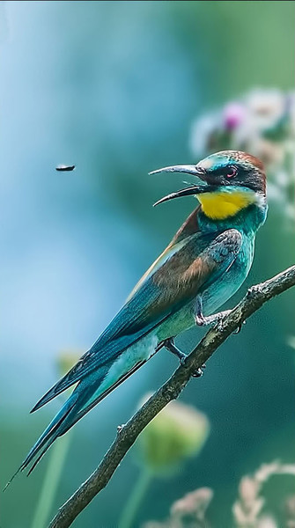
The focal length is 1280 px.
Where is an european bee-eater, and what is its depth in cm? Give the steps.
Location: (173, 285)
Edges: (30, 470), (262, 166)
Span in pixels = √((262 − 30)² + (470 − 166)²) = 382 px
True span ≈ 21.5 cm
Distance = focal length × true span ÷ span in pixels = 1280 × 21.5 ÷ 382 = 72.0 cm
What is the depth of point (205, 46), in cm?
85.8
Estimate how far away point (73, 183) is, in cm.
83.1
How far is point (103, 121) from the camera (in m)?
0.846
